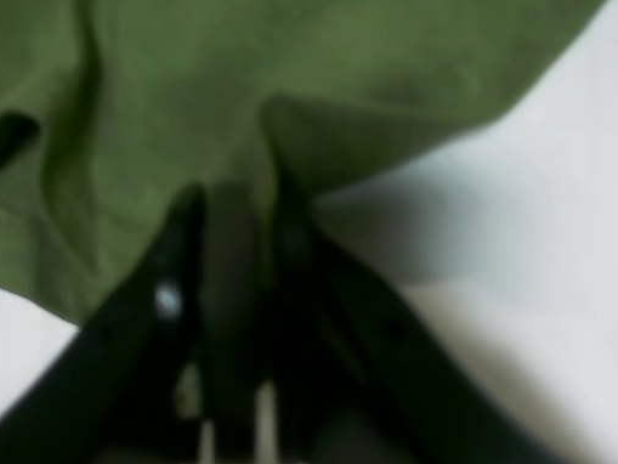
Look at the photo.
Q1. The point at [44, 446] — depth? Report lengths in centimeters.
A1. The camera is 6.2 cm from the point at [44, 446].

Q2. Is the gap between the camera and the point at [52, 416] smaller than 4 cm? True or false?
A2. False

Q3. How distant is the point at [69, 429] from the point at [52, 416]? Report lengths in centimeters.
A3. Estimated: 0.3 cm.

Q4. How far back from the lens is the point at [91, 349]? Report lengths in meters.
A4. About 0.077 m from the camera.

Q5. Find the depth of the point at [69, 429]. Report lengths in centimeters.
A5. The depth is 6.4 cm.

